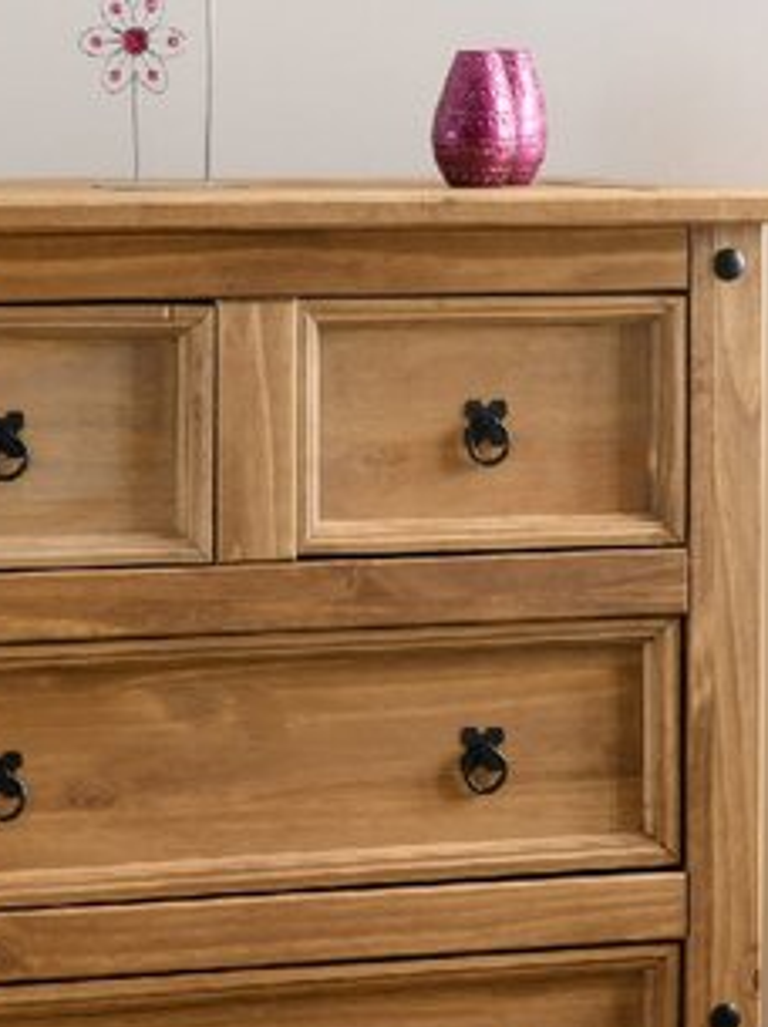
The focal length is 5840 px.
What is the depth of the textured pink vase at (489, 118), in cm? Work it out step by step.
Edges: (489, 48), (489, 189)
Actual size ≈ 9.7 cm
Size in pixels = 189 - 48 = 141 px
Distance = focal length × actual size / size in pixels = 5840 × 9.7 / 141 = 401.8 cm
